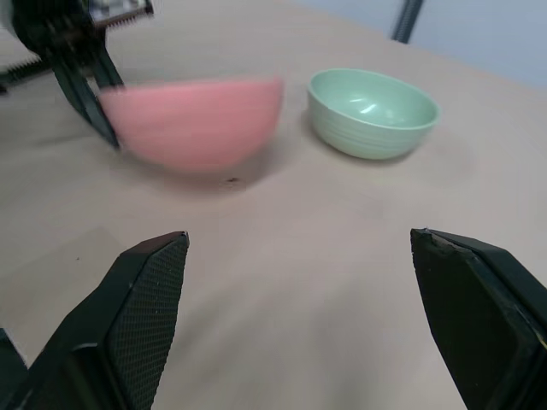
the camera and the spot at (387, 26) less than 1.4 meters apart? (yes/no)
yes
Using depth, how far is the green bowl at pixel (373, 110) from the pink bowl at pixel (195, 119)? A rough figure will do.
approx. 0.24 meters
What's the distance to the spot at (227, 321) from the camera position? A rough figure will do.
approx. 0.20 meters
Depth-wise, the pink bowl at pixel (195, 119) or the green bowl at pixel (373, 110): which comes first?
the pink bowl
How far apart, point to point, are the spot at (310, 329) and the spot at (387, 26)? A rough figure will do.
approx. 0.84 meters
